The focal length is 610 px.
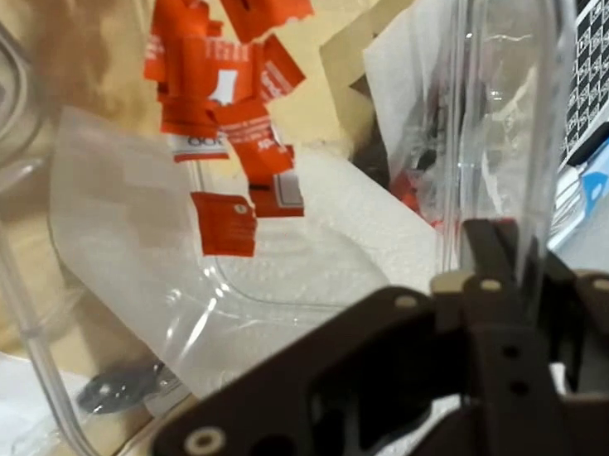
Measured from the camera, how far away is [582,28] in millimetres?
443

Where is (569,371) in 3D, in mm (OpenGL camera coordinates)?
(58, -32, -128)

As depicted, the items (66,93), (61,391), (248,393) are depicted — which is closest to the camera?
(248,393)

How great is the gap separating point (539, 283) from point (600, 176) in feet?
2.048

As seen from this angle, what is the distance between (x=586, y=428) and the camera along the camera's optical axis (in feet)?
0.281

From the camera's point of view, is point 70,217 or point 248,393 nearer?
point 248,393

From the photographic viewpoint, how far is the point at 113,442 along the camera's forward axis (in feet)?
1.409

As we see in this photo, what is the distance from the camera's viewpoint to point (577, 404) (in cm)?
9.0

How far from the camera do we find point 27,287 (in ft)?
1.014

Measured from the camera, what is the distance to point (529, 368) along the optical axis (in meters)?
0.090

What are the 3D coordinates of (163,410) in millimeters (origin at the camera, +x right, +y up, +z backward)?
(-93, -124, -438)

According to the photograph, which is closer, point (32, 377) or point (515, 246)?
point (515, 246)

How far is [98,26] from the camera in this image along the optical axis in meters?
0.266

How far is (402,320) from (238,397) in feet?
0.117

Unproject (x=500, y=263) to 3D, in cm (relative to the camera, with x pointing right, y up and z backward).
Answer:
(4.5, -0.8, -13.4)

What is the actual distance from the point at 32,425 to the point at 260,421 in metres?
0.344

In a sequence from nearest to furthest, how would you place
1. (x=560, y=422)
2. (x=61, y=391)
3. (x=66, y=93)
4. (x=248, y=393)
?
(x=560, y=422), (x=248, y=393), (x=66, y=93), (x=61, y=391)

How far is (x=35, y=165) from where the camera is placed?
0.914ft

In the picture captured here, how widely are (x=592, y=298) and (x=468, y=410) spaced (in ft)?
0.152

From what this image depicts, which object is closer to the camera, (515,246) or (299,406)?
(299,406)

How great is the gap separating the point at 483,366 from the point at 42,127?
23.5 centimetres

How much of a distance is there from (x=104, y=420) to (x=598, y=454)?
0.378 meters

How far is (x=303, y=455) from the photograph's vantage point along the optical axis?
89 millimetres
